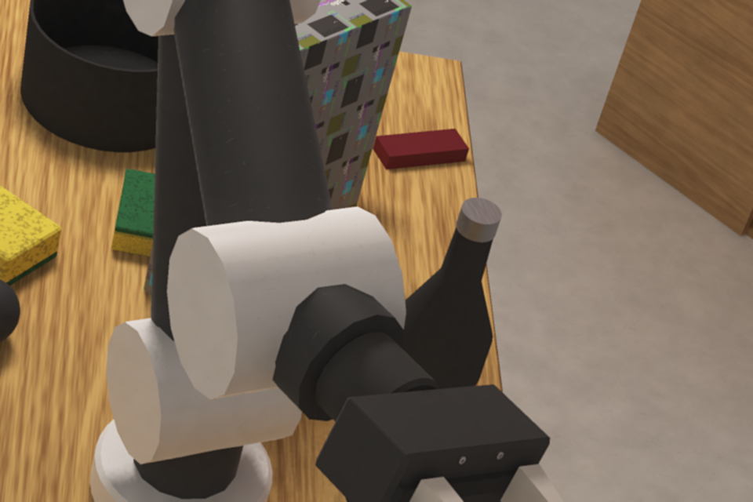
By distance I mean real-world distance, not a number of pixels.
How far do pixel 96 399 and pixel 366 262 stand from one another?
50.0cm

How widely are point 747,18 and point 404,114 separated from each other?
1.153 m

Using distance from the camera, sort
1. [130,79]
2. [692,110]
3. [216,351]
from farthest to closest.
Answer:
[692,110], [130,79], [216,351]

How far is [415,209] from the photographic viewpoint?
2.083 m

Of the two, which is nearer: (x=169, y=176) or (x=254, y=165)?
(x=254, y=165)

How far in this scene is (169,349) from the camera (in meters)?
1.606

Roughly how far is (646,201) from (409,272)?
1.425 m

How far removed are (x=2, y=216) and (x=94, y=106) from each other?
0.170 meters

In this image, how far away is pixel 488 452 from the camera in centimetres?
128.7

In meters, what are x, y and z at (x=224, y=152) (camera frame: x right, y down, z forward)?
(-0.097, -0.063, 1.412)

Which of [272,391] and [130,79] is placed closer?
[272,391]

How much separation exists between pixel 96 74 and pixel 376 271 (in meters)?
0.696

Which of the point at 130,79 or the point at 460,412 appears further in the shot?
the point at 130,79

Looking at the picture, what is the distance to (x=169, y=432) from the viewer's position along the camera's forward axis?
1604 mm

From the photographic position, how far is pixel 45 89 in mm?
2029

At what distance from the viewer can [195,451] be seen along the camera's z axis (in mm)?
1636

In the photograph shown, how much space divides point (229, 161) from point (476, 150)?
1993 millimetres

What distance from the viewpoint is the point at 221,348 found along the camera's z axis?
4.408ft

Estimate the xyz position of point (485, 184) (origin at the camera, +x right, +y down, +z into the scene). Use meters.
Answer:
(0.164, -0.099, 3.322)

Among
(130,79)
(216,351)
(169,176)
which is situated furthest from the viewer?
(130,79)

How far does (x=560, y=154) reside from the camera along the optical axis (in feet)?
11.235

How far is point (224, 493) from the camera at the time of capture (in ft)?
5.580

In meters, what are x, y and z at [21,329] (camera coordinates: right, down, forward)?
(-0.295, 0.065, 1.841)
